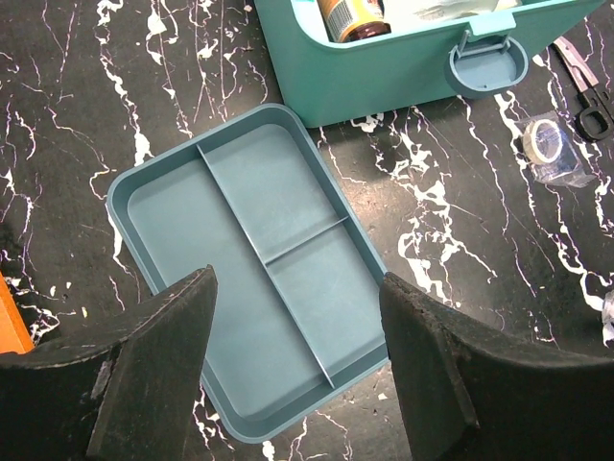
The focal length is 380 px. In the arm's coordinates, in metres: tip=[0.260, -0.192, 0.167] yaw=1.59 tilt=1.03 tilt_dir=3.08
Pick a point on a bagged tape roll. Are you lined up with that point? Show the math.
Bagged tape roll: pixel (549, 144)
Spot straight below the gripper: (273, 286)
Offset right in the picture ≈ 0.231 m
Offset up in the picture ≈ 0.119 m
Picture right, in the arm's axes = (cos(yaw), sin(yaw)) = (cos(1.59), sin(1.59)) = (-0.019, 1.000)
Picture up, in the arm's axes = (-sin(yaw), cos(yaw)) = (-1.000, -0.019)
Move = offset right * picture right + offset up * picture up = 0.231 * (-0.019, 1.000) + 0.119 * (-1.000, -0.019) = (-0.123, 0.229) m
Target = tip + move = (0.260, -0.192) + (-0.123, 0.229) = (0.137, 0.037) m
Length of the move = sqrt((-0.123)^2 + 0.229^2) = 0.260 m
Lined up (within 0.02 m)? 0.260 >= 0.02, so no
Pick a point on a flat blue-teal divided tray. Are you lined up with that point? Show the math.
Flat blue-teal divided tray: pixel (245, 279)
Spot straight below the gripper: (273, 286)
Offset right in the picture ≈ -0.023 m
Offset up in the picture ≈ 0.005 m
Picture right, in the arm's axes = (cos(yaw), sin(yaw)) = (cos(1.59), sin(1.59)) = (-0.019, 1.000)
Picture up, in the arm's axes = (-sin(yaw), cos(yaw)) = (-1.000, -0.019)
Move = offset right * picture right + offset up * picture up = -0.023 * (-0.019, 1.000) + 0.005 * (-1.000, -0.019) = (-0.005, -0.023) m
Target = tip + move = (0.260, -0.192) + (-0.005, -0.023) = (0.255, -0.215) m
Length of the move = sqrt((-0.005)^2 + (-0.023)^2) = 0.024 m
Lined up (within 0.02 m)? 0.024 >= 0.02, so no
